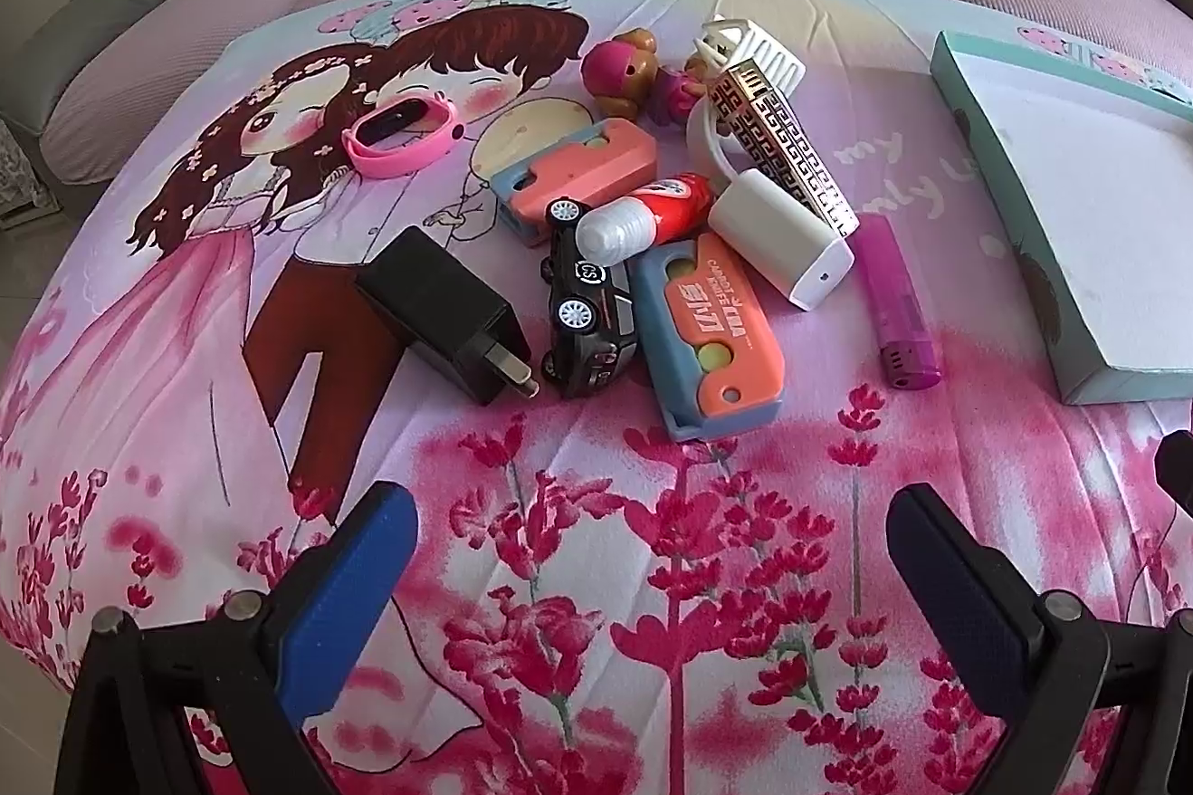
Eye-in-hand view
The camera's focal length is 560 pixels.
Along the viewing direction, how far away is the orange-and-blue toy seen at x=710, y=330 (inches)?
Depth: 6.9 inches.
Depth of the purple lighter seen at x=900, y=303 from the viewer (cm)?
Somewhere near 19.1 centimeters.
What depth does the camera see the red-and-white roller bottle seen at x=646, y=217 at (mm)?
It's roughly 179 millimeters from the lens.
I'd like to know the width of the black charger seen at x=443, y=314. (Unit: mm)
Looks like 27 millimeters.
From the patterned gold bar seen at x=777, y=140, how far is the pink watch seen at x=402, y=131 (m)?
My estimate is 0.206 meters.
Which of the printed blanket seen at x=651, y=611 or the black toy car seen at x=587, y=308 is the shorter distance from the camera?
The printed blanket is closer.
